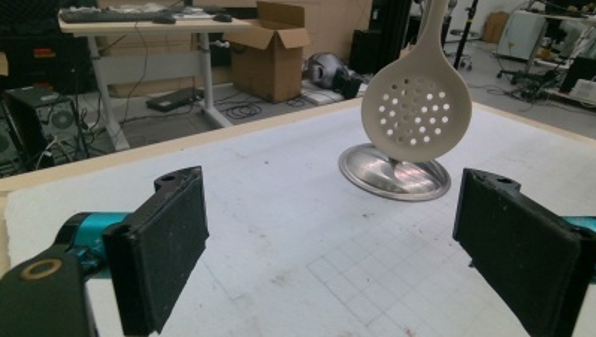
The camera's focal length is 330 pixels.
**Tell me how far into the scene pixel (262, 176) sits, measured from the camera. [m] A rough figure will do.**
about 0.41 metres

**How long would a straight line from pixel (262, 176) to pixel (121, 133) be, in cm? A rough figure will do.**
about 167 centimetres

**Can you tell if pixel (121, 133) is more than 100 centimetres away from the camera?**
yes

